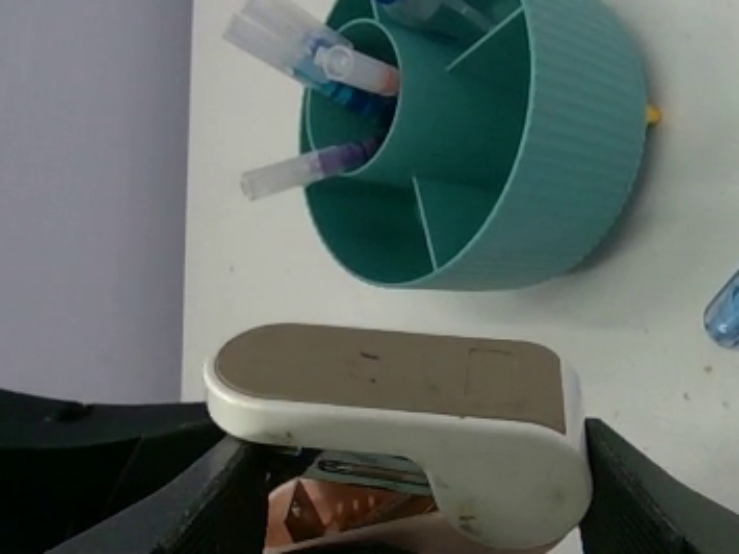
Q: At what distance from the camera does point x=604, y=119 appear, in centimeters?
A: About 30.8 cm
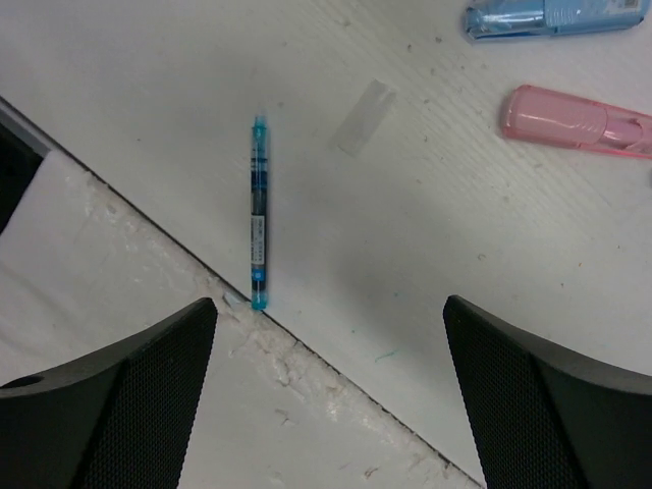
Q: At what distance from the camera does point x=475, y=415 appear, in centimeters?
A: About 11.8 cm
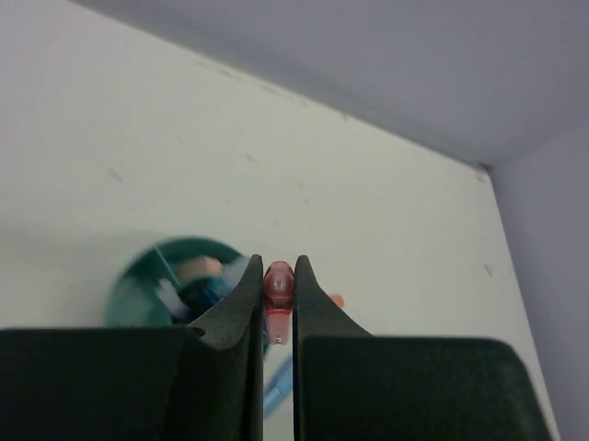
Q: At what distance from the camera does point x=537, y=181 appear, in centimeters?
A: About 82.1 cm
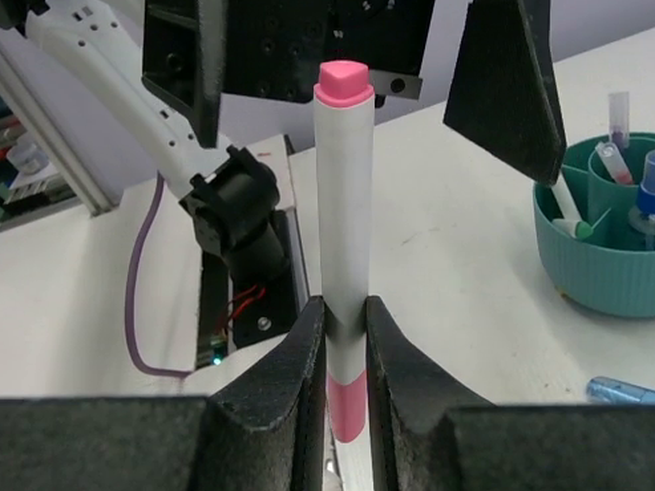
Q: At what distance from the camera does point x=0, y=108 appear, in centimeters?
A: About 137.5 cm
